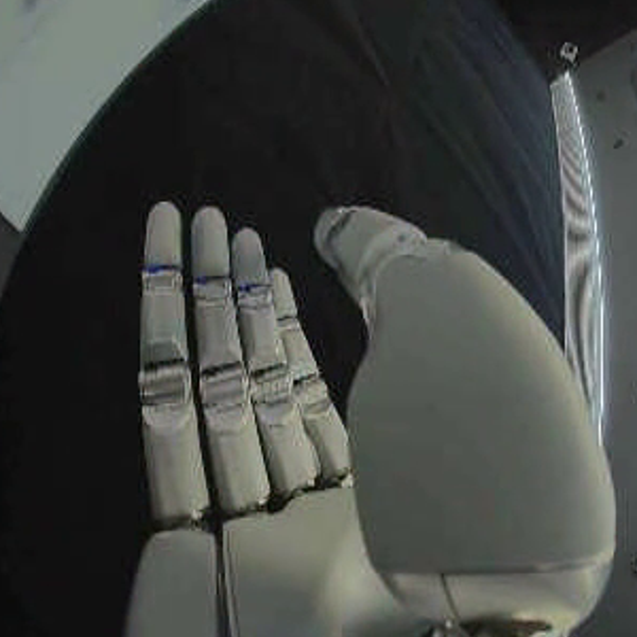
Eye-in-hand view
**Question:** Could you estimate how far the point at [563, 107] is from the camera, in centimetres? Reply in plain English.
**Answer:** I'd estimate 157.4 centimeters.

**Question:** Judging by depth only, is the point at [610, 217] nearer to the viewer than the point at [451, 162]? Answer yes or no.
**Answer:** no

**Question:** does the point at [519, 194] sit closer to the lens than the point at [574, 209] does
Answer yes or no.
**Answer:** yes

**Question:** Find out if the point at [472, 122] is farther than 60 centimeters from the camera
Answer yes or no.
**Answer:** yes

